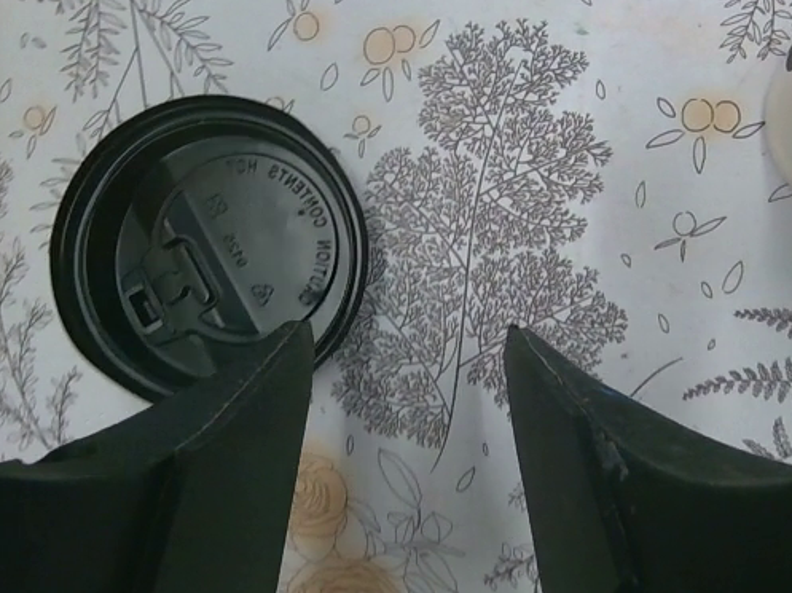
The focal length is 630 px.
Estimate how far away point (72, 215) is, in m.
0.183
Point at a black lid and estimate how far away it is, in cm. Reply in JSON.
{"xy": [209, 230], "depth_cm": 19.3}
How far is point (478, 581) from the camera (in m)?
0.191
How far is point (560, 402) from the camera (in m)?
0.096
